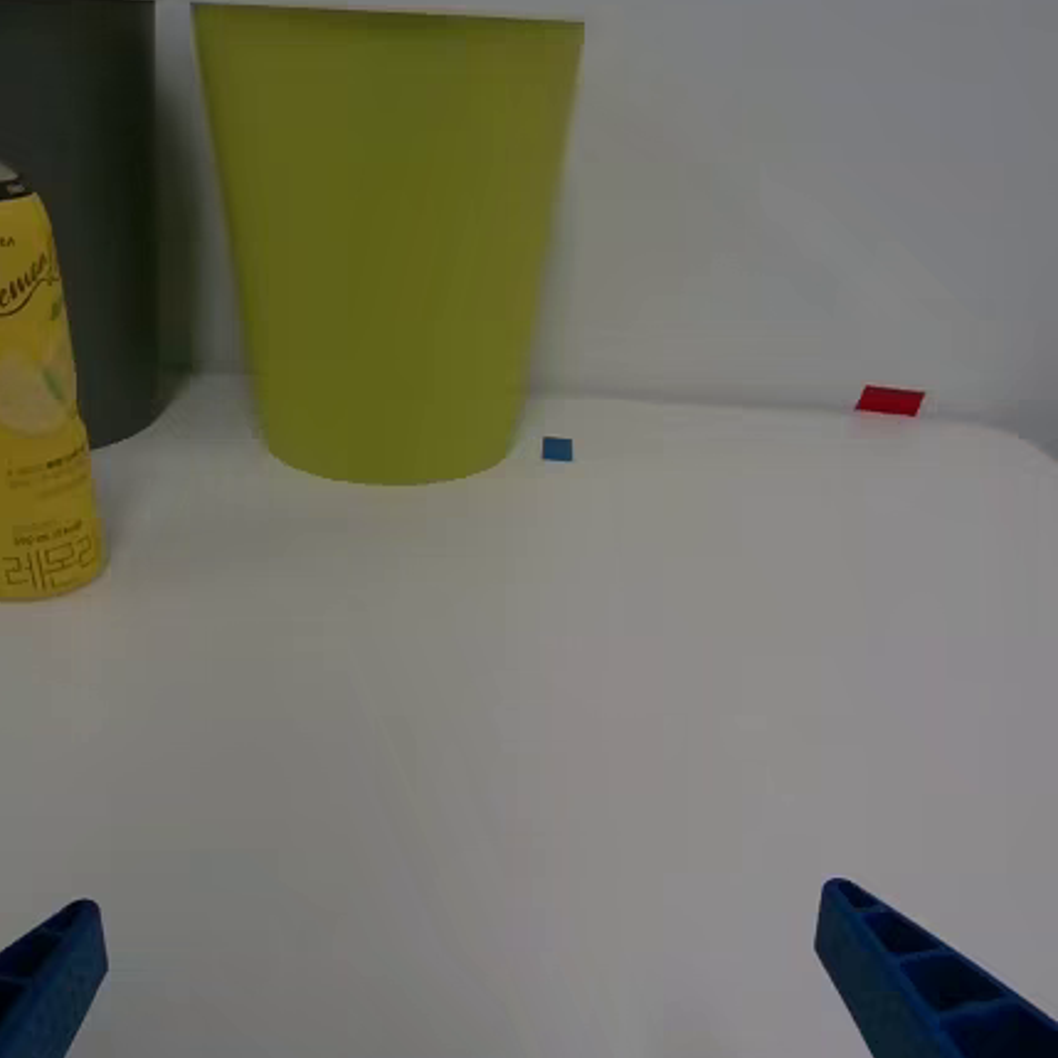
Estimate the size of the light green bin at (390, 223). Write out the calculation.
Real size ≈ 22.5 cm
Edges: (368, 482), (389, 14)
Size in the image = √((389 - 368)² + (482 - 14)²) = 468 px
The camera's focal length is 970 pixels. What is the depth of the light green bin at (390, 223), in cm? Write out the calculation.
Depth = focal length × real size / size in the image = 970 × 22.5 / 468 = 46.6 cm
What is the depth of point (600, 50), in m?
0.564
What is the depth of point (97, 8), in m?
0.450
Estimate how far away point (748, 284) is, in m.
0.640
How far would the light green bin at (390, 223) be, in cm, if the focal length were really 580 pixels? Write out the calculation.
Depth = focal length × real size / size in the image = 580 × 22.5 / 468 = 27.9 cm
